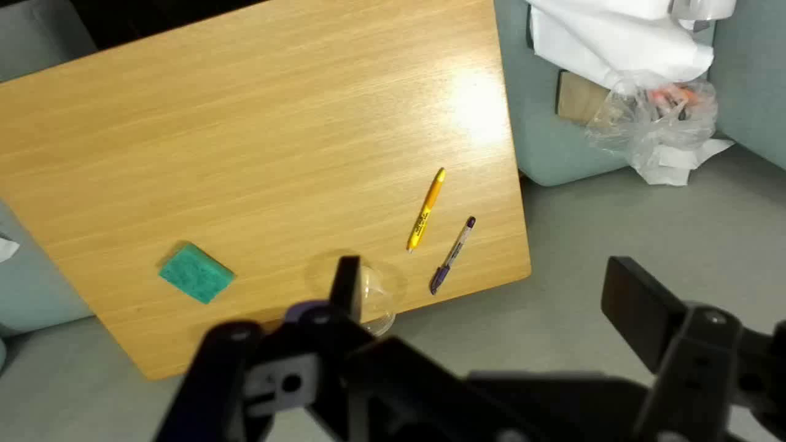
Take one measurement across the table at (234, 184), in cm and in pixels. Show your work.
True size ≈ 64.3 cm
Opposite edges: (27, 231), (509, 124)
Size in the image = √((509 − 27)² + (231 − 124)²) = 494 px
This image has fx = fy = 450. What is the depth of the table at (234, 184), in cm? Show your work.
Depth = focal length × true size / size in the image = 450 × 64.3 / 494 = 58.6 cm
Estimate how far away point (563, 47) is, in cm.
75.4
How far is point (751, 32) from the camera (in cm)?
69.1
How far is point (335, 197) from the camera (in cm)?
61.3
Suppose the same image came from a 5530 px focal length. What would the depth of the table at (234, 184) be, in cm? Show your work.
Depth = focal length × true size / size in the image = 5530 × 64.3 / 494 = 719.8 cm
